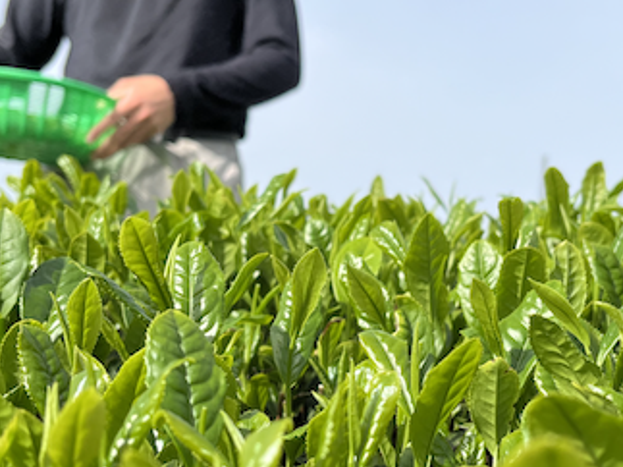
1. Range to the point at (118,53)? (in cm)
230 cm
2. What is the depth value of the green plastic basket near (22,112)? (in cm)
181 cm
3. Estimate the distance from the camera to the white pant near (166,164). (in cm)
218 cm
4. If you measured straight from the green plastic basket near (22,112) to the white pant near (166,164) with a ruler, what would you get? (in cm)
41 cm
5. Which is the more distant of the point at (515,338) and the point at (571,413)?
The point at (515,338)
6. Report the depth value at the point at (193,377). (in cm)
77 cm
